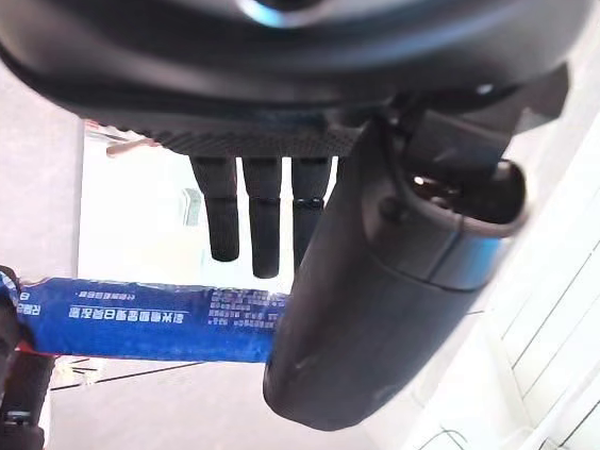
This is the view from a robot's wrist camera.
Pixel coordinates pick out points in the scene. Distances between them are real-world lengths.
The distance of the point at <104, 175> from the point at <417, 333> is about 23 in.
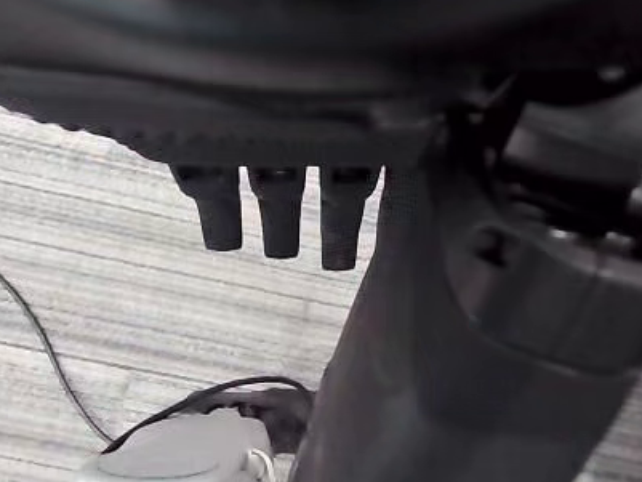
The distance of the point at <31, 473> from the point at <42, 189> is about 13 in.
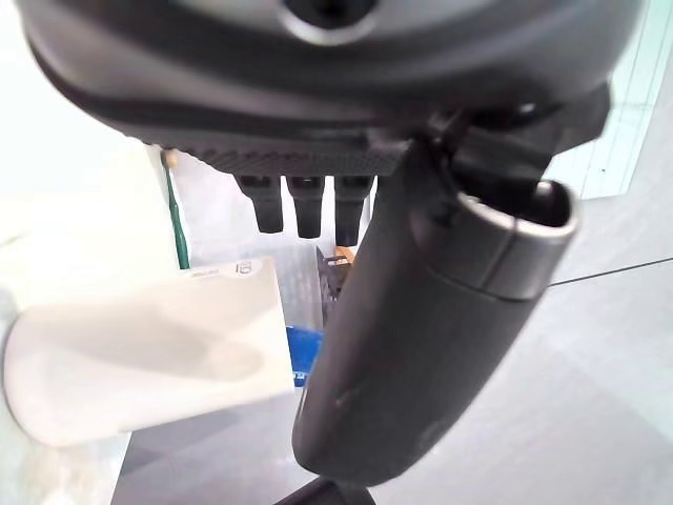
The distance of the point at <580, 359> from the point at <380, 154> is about 41 in.
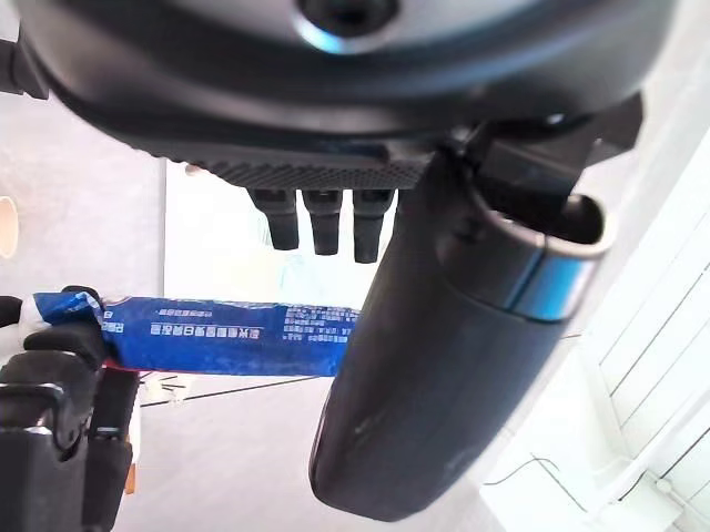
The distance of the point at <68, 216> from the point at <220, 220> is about 8 in.
